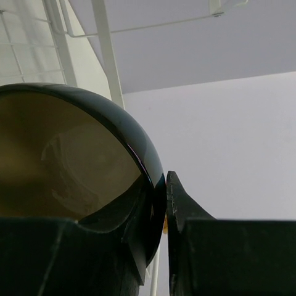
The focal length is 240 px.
Estimate how far from the lens point (33, 116) is. I need it in cm. Answer in JSON.
=> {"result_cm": 14.6}
Depth check: which is nearer the camera, point (190, 122) or the brown-inside dark bowl at (45, 160)? Answer in JSON.
=> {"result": "brown-inside dark bowl at (45, 160)"}
Quick one: depth of point (108, 42)? I need it in cm. Answer in JSON.
=> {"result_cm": 29.5}
